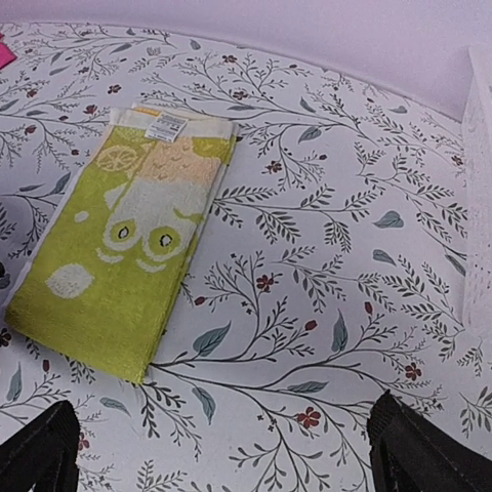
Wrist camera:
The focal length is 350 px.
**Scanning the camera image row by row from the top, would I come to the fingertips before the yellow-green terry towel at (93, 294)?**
No

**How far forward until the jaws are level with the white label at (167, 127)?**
~27 cm

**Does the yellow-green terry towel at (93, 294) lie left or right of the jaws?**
Left

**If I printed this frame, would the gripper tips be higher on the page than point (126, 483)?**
Yes

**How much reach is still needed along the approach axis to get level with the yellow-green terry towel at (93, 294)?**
~14 cm

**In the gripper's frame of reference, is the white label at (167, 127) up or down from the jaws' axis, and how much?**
Up 5 cm

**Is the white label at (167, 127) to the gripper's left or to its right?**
Left

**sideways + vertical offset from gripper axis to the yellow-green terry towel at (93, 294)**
Left 9 cm / down 5 cm

